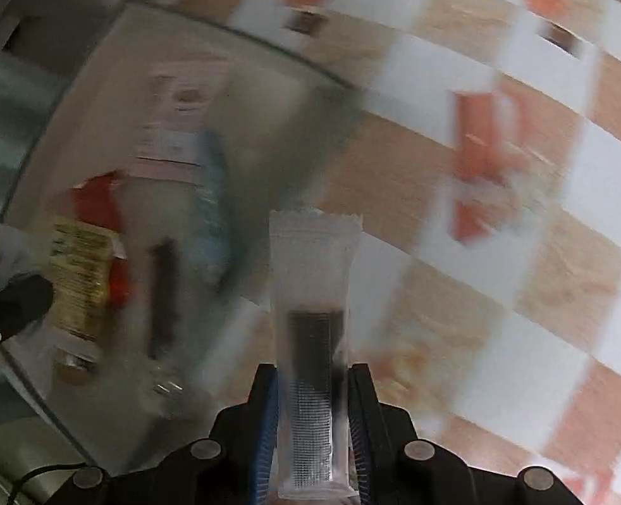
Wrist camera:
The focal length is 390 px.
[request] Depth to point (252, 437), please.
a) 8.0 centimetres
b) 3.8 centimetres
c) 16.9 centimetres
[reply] a
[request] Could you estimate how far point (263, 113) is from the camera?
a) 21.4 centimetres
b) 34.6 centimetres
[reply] a
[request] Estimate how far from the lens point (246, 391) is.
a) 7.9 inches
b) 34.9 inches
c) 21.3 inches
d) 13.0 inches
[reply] a
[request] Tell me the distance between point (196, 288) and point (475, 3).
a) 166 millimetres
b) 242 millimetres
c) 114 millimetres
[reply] b
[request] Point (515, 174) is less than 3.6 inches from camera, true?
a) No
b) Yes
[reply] a
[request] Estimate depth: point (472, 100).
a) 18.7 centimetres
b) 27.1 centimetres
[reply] a
